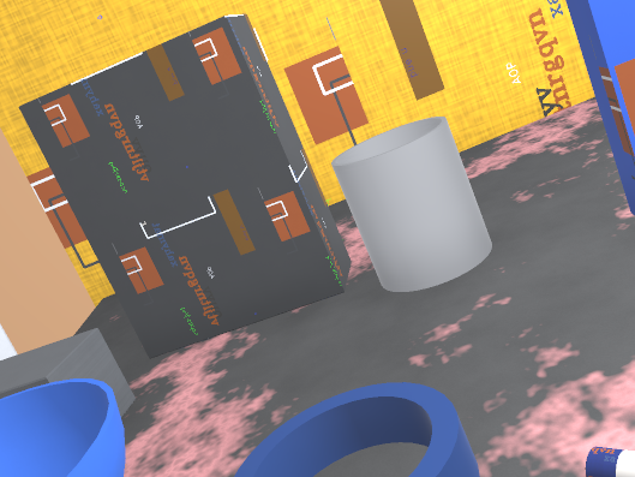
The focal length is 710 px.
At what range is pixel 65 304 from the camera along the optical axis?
8.932 feet

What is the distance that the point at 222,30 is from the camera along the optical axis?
1.538ft

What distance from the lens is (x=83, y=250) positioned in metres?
0.807

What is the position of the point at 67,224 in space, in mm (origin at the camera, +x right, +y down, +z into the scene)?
(-276, -16, 799)

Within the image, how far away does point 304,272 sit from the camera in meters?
0.516

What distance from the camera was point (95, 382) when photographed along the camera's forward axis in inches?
13.64

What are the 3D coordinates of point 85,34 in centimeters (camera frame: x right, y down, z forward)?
(-24.1, -21.3, 74.6)

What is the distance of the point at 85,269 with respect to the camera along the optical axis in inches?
31.99

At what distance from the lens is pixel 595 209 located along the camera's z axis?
1.540 feet

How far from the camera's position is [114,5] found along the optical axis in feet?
2.426

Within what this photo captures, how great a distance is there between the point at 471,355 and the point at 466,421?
2.22 inches

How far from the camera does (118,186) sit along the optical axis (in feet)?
1.684

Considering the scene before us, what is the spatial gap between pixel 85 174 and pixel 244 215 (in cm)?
11.7

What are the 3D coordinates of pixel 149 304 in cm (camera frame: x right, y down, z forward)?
(-12.6, 4.9, 54.0)
